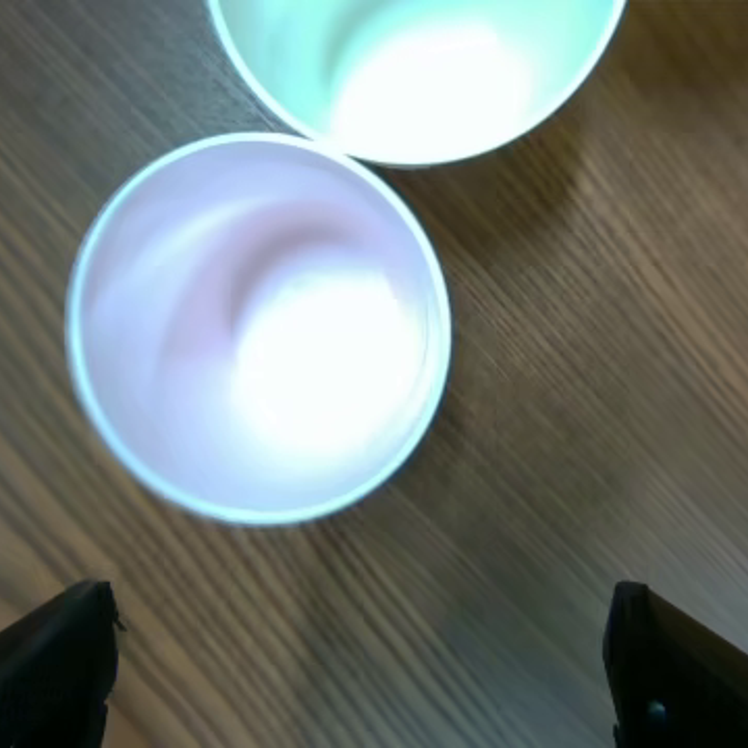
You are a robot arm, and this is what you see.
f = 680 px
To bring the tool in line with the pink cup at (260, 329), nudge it left.
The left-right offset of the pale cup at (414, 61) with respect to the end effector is 0.015 m right.
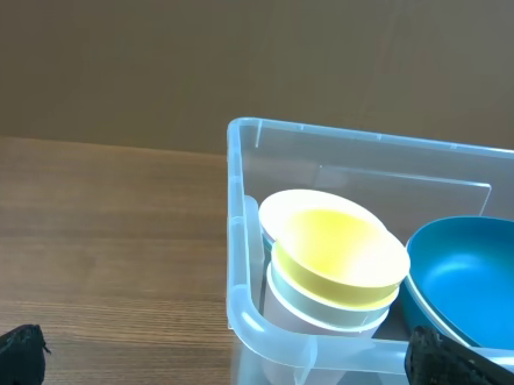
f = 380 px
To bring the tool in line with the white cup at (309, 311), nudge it right.
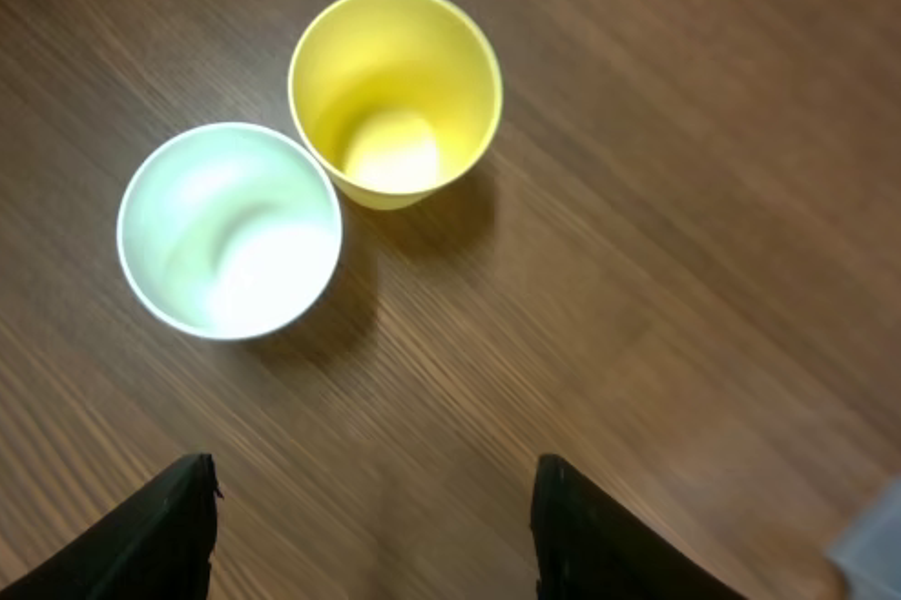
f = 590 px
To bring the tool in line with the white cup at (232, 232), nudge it left.
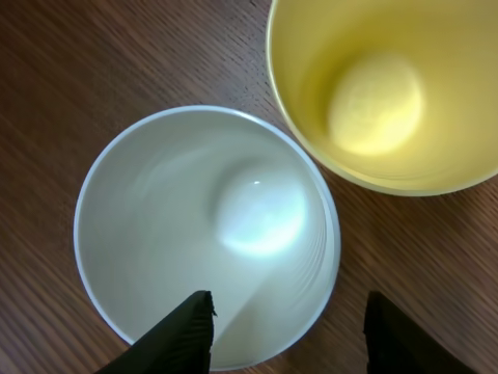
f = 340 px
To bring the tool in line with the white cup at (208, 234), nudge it left.
